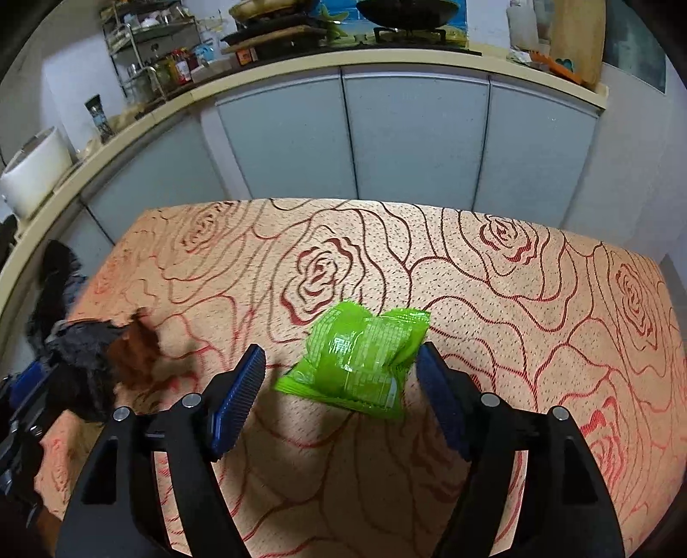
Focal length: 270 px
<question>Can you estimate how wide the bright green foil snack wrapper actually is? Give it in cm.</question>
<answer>5.0 cm.</answer>
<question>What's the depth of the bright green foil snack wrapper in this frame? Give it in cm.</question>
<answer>11.2 cm.</answer>
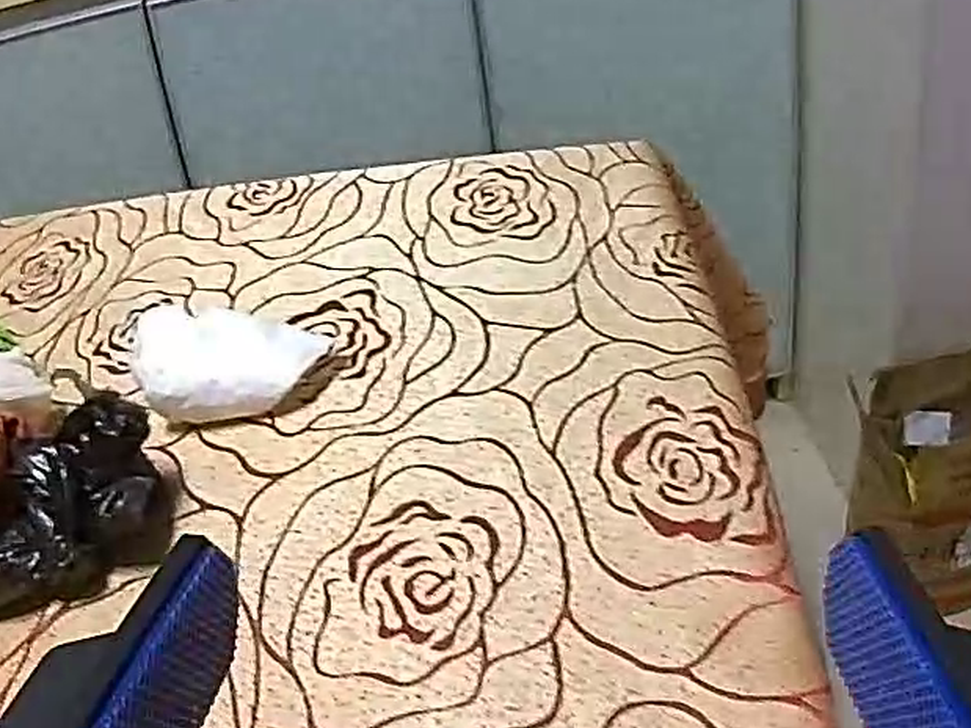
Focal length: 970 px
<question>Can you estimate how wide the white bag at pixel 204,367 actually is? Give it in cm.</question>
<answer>4.2 cm.</answer>
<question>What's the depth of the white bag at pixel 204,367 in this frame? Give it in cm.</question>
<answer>35.5 cm.</answer>
